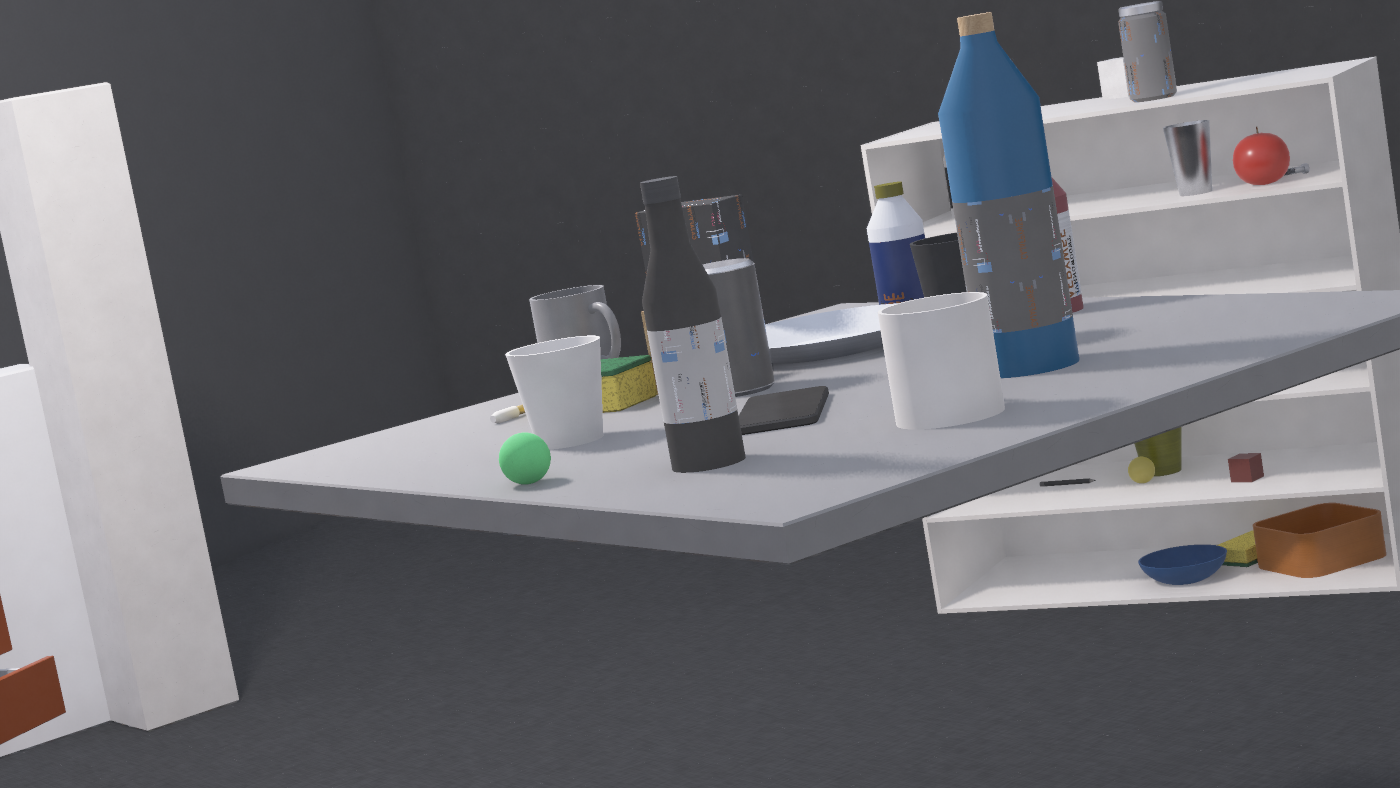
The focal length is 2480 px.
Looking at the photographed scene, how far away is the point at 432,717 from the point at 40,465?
0.829 meters

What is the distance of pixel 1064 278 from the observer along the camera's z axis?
2.155 meters

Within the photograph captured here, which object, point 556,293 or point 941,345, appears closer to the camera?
point 941,345

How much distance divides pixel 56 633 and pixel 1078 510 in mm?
1722

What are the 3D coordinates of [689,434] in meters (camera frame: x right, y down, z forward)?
(-0.008, 0.032, 1.962)

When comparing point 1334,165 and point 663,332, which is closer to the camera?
point 663,332

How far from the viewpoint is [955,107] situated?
2124mm

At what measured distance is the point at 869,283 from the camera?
5.800 m

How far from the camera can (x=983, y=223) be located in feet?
6.987

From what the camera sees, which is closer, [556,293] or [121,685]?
[556,293]

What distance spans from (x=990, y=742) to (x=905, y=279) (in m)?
0.897

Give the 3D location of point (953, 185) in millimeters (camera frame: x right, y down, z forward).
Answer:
(219, -180, 2149)

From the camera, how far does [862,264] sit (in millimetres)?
5798

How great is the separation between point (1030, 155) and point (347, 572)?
328.1cm

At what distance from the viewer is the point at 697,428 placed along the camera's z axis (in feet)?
6.429

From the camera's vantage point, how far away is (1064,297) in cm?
215.2

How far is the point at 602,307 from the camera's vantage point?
2534 mm

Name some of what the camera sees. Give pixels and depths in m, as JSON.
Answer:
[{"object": "phone", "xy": [783, 410], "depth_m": 2.137}, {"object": "cup", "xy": [561, 389], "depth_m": 2.180}]
